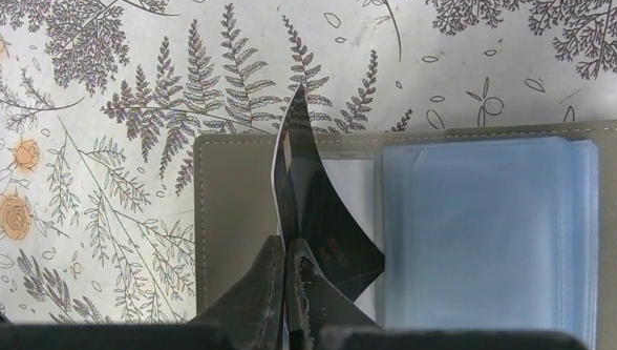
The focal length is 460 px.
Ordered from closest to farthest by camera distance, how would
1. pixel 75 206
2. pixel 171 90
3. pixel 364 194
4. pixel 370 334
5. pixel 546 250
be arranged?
pixel 370 334, pixel 546 250, pixel 364 194, pixel 171 90, pixel 75 206

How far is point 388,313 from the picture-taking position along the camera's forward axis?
17.0 cm

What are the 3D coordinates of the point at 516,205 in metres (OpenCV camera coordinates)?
(0.069, 0.010, 0.152)

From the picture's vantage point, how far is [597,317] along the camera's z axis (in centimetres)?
15.6

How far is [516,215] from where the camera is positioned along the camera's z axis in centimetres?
15.2

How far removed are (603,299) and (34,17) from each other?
30.2 centimetres

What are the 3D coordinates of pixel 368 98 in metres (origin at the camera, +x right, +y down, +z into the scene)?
(0.024, -0.031, 0.186)

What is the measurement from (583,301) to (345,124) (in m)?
0.105

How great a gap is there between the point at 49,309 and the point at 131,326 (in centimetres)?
26.9

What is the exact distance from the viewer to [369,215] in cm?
18.6

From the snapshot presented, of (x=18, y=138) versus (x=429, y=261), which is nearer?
(x=429, y=261)

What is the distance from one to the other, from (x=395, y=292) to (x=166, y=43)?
0.156m

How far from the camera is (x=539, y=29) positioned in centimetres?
16.4

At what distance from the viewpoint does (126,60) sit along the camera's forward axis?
0.749ft

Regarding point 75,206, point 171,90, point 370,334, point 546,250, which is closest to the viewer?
point 370,334

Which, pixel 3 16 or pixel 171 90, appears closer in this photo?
pixel 171 90

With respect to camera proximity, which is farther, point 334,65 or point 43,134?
point 43,134

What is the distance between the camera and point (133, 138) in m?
0.228

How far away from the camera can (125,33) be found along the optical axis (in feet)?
0.749

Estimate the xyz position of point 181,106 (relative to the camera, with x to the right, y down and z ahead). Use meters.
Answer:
(-0.062, -0.033, 0.217)

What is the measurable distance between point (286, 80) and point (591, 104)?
0.114 metres

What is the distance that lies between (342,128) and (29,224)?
196 millimetres

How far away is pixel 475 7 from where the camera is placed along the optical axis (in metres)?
0.171
